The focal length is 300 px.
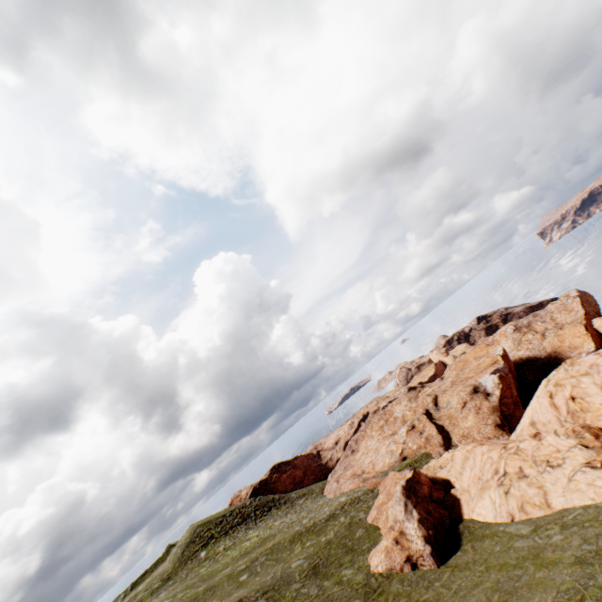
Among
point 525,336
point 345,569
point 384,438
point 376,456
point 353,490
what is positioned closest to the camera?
point 345,569

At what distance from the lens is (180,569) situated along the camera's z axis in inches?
1645

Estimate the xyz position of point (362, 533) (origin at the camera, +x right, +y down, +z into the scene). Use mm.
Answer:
(5111, 19312, 24969)

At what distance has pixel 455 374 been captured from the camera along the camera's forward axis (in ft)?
180

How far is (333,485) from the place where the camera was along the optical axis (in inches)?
1778

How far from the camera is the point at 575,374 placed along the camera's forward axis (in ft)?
78.5

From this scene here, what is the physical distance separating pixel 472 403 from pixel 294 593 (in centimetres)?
3029

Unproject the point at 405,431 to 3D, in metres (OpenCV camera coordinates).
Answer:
(15.73, 19.54, 45.16)

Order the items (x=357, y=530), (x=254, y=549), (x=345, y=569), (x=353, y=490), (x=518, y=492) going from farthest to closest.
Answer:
1. (x=353, y=490)
2. (x=254, y=549)
3. (x=357, y=530)
4. (x=345, y=569)
5. (x=518, y=492)

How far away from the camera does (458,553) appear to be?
17406 mm

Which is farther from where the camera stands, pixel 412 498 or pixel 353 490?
pixel 353 490

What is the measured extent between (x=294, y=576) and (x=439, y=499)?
1285 centimetres

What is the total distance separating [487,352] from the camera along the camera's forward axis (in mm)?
53469

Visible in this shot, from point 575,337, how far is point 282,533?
55.4 meters

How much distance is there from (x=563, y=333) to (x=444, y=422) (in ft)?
101

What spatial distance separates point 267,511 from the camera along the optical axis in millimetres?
47938

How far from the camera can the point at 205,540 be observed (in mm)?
44875

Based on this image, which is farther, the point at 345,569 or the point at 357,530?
the point at 357,530

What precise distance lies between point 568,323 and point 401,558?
187ft

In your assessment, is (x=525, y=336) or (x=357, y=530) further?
(x=525, y=336)

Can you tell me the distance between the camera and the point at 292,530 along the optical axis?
108 feet

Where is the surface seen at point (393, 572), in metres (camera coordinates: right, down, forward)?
(5.59, 16.37, 18.16)

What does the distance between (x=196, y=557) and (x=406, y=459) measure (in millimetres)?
32415
